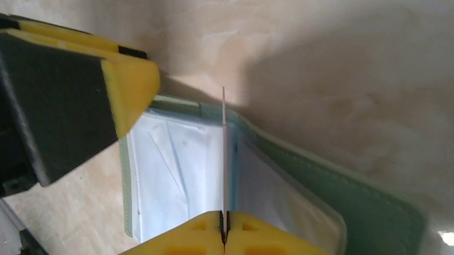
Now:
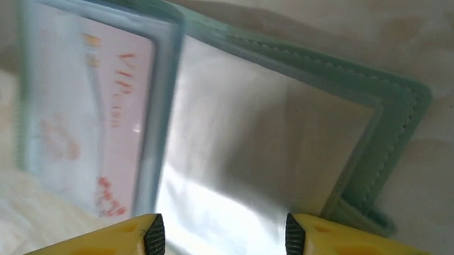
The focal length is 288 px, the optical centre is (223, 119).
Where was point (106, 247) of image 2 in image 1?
on the gripper
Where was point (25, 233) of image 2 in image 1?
out of view
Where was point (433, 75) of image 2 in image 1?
[375, 139]
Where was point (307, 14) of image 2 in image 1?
[279, 101]
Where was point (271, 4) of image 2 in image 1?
[256, 97]
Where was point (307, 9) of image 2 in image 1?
[279, 98]
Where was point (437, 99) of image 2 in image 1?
[384, 157]
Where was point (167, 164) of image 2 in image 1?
hidden
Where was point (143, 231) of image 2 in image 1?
on the gripper
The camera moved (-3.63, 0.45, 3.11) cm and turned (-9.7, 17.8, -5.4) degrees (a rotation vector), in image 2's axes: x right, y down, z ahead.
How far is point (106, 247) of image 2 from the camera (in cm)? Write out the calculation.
In image 1: it moves with the camera, so can't triangulate
Estimated depth ~ 7.0 cm
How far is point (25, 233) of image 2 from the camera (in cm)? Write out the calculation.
In image 1: out of view, so can't triangulate
Estimated depth ~ 20.3 cm
